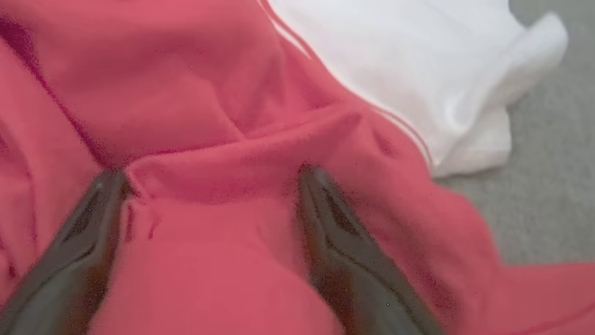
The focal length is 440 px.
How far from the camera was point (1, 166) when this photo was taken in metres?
0.088

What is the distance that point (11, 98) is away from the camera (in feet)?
0.295

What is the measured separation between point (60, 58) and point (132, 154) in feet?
0.091

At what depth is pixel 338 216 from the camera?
9.6 cm

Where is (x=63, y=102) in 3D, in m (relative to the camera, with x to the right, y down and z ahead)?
(-0.055, -0.015, 0.096)

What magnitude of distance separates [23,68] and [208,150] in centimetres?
4.8

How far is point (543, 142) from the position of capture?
0.581 ft

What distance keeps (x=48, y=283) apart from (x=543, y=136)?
174mm

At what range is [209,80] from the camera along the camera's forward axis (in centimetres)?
10.7

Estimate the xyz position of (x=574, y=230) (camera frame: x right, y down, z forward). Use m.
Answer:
(0.088, 0.020, 0.159)

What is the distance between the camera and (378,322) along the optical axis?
76 mm

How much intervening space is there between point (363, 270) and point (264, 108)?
1.99 inches

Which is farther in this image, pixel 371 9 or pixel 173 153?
pixel 371 9

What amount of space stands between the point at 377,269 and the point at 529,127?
0.407 feet

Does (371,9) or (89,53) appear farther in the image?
(371,9)

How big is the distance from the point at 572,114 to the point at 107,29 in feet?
0.586

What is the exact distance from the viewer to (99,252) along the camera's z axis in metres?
0.078

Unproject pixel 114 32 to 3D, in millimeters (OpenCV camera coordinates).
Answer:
(-41, -30, 93)

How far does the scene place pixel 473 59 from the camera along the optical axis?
0.152m

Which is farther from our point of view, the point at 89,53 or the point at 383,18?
the point at 383,18

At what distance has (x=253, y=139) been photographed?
0.351 feet
